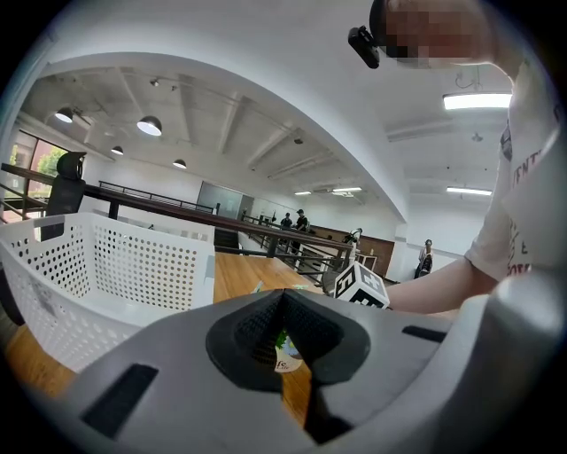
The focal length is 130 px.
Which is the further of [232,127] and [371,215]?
[371,215]

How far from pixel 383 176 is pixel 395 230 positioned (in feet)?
10.392

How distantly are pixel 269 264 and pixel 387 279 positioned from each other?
207.85 inches

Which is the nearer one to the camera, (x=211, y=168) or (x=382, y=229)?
(x=382, y=229)

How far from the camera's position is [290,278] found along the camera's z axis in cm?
77.0

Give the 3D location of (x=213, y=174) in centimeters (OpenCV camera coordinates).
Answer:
(-312.8, -226.9, 553.4)

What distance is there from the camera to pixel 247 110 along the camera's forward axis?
9.672 feet

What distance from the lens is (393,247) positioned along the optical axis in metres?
4.004

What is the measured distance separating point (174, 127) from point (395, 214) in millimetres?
7970

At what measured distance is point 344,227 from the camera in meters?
5.495

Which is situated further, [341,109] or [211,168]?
[211,168]

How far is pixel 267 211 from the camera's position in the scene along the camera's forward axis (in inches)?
247.07

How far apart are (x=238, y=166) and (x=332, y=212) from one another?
4939 millimetres

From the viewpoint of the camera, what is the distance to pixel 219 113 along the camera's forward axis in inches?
123.86

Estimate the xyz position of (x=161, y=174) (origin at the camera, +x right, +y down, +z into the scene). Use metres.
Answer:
(-5.413, -2.224, 4.581)

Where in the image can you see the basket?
(115,266)

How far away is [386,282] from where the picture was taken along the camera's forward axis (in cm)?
382.6

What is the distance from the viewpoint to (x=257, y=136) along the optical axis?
413.0 centimetres
